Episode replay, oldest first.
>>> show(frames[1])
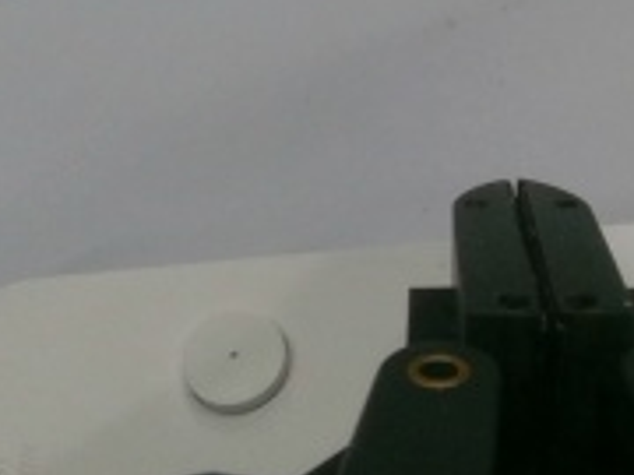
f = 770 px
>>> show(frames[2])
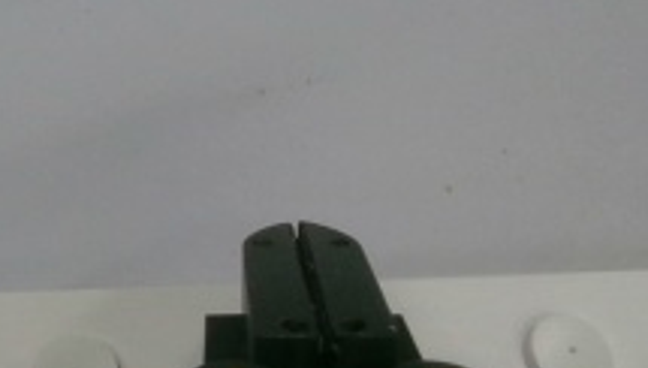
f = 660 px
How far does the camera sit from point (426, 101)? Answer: 19.5 cm or so.
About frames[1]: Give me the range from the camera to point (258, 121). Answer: The depth is 17.2 cm.
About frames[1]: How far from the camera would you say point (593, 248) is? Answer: Roughly 8.4 cm from the viewpoint.
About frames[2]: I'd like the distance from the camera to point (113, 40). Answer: 19.2 cm, roughly.
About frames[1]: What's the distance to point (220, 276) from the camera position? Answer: 11.7 cm from the camera.
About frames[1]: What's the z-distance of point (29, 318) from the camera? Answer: The camera is 11.8 cm from point (29, 318).
